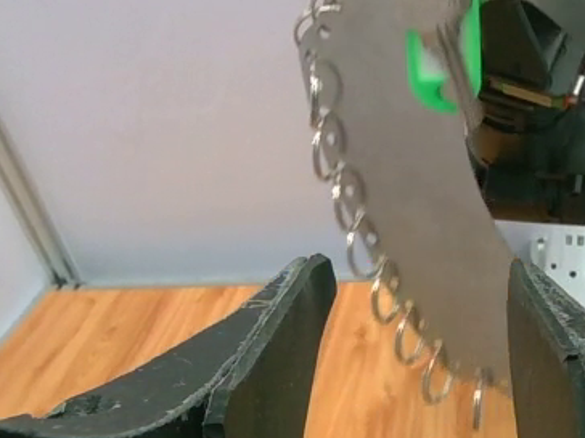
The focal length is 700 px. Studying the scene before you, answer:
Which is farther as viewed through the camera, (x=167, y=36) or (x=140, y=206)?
(x=140, y=206)

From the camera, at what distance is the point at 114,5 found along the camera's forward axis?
88.6cm

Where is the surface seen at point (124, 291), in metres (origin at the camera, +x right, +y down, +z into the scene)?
(-0.233, 0.102, 1.055)

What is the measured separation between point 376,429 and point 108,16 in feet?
1.929

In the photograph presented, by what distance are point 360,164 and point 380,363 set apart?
2.055 ft

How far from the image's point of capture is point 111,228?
1098mm

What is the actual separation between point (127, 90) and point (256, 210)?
0.764ft

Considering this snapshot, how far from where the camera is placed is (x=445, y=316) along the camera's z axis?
0.681 feet

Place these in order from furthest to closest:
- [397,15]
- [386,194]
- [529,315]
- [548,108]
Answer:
[548,108] > [386,194] > [397,15] > [529,315]

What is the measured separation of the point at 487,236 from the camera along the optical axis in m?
0.197

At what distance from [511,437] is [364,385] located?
0.177 metres

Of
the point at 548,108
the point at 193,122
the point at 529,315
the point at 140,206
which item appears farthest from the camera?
the point at 140,206

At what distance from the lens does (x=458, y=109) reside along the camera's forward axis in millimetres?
189

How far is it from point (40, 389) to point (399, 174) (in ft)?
2.700

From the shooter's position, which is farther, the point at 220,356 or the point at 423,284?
the point at 423,284

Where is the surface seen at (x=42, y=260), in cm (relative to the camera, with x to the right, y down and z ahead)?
(-37.1, 6.2, 114.1)

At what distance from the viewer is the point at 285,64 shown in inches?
34.13

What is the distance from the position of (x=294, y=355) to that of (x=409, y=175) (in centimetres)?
9.7

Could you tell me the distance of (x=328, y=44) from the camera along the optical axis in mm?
197

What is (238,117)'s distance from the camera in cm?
92.8

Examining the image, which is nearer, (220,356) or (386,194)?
(220,356)

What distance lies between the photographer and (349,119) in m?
0.203

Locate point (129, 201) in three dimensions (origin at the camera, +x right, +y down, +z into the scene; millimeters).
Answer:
(-228, -27, 1059)
